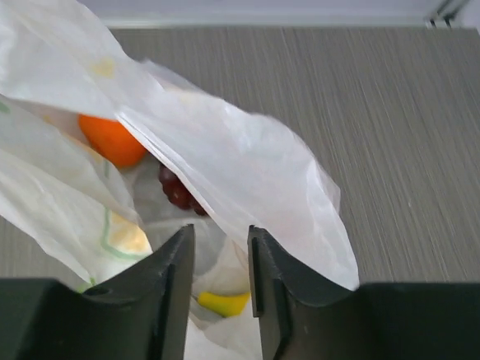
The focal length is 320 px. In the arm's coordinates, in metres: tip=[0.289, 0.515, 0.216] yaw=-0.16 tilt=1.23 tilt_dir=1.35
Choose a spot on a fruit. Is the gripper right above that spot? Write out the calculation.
Fruit: pixel (109, 137)
Where the gripper would land: (193, 280)
Error right in the image ≈ -0.087 m
Error up in the image ≈ 0.118 m
Image right, in the arm's axes = (cos(yaw), sin(yaw)) = (cos(-0.16), sin(-0.16)) = (0.987, -0.159)
Image up, in the arm's axes = (-sin(yaw), cos(yaw)) = (0.159, 0.987)
Move = error right × image right + error up × image up = -0.087 × (0.987, -0.159) + 0.118 × (0.159, 0.987) = (-0.067, 0.130) m
Goal = tip + move = (0.289, 0.515) + (-0.067, 0.130) = (0.222, 0.645) m
Length of the move = √((-0.067)² + 0.130²) = 0.146 m
Lined up (within 0.02 m)? 0.146 ≥ 0.02, so no
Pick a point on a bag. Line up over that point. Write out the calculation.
Bag: pixel (90, 230)
Where the gripper would land: (193, 280)
Error right in the image ≈ -0.079 m
Error up in the image ≈ 0.020 m
Image right, in the arm's axes = (cos(yaw), sin(yaw)) = (cos(-0.16), sin(-0.16)) = (0.987, -0.159)
Image up, in the arm's axes = (-sin(yaw), cos(yaw)) = (0.159, 0.987)
Move = error right × image right + error up × image up = -0.079 × (0.987, -0.159) + 0.020 × (0.159, 0.987) = (-0.075, 0.032) m
Goal = tip + move = (0.289, 0.515) + (-0.075, 0.032) = (0.214, 0.547) m
Length of the move = √((-0.075)² + 0.032²) = 0.082 m
Lined up before the move (within 0.02 m)? 0.082 ≥ 0.02, so no
